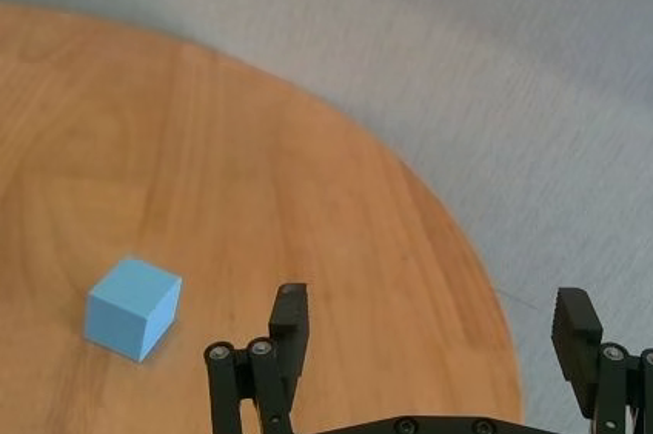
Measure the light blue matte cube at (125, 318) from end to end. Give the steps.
Physical size ≈ 4.0 cm
Opposite edges: (112, 348), (149, 265)
Size in pixels = √((149 − 112)² + (348 − 265)²) = 91 px
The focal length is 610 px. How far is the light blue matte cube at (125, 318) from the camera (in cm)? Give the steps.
Depth = focal length × physical size ÷ size in pixels = 610 × 4.0 ÷ 91 = 26.8 cm
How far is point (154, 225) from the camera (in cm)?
36.2
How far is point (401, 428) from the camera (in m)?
0.109
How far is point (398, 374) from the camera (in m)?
0.326
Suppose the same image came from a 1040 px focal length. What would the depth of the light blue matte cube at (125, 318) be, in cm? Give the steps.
Depth = focal length × physical size ÷ size in pixels = 1040 × 4.0 ÷ 91 = 45.7 cm
